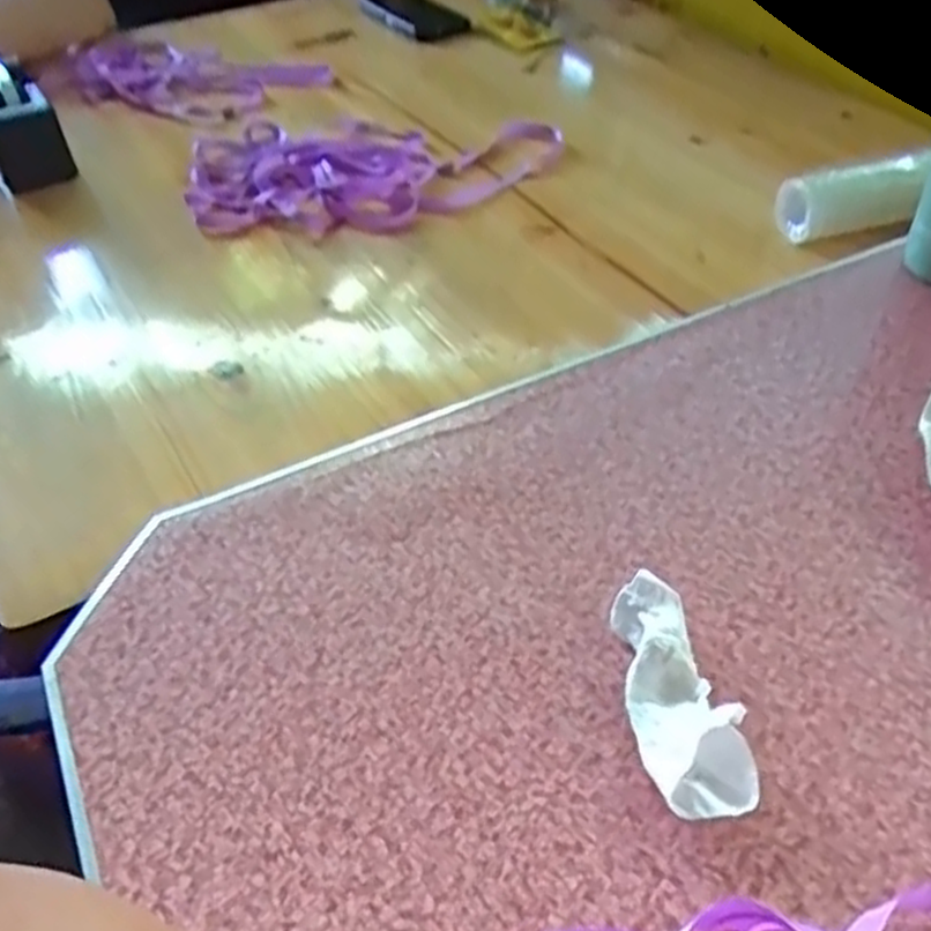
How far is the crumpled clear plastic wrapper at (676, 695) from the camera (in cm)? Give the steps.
Opposite edges: (645, 569), (717, 817)
Actual span ≈ 10.6 cm
Apparent span = √((717 − 645)² + (817 − 569)²) = 258 px
Focal length ≈ 900 px
Distance from the camera = focal length × actual span / apparent span = 900 × 10.6 / 258 = 37.0 cm
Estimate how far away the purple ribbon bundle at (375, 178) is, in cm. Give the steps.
Opposite edges: (189, 167), (555, 162)
Actual span ≈ 30.8 cm
Apparent span = √((555 − 189)² + (167 − 162)²) = 366 px
Distance from the camera = focal length × actual span / apparent span = 900 × 30.8 / 366 = 75.7 cm
